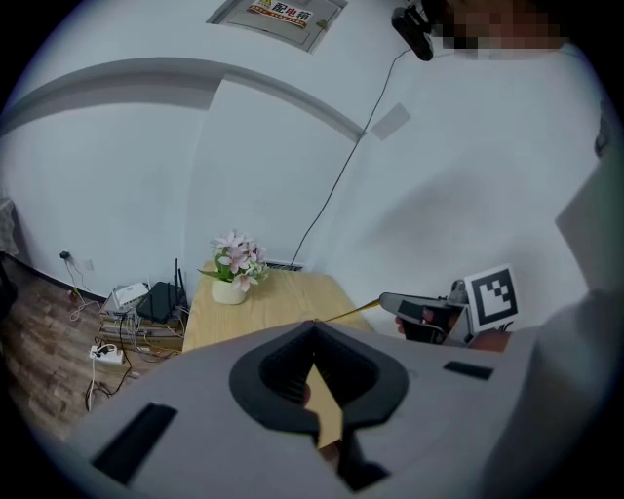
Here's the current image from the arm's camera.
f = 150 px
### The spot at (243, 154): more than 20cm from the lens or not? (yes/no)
Yes.

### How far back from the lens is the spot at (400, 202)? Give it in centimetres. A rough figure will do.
53cm.

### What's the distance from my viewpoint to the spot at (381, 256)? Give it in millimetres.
575mm.

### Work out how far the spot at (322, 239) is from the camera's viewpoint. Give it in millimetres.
809mm.

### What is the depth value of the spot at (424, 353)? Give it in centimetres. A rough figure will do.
5cm.

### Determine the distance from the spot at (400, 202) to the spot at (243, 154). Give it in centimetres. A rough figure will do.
65cm.

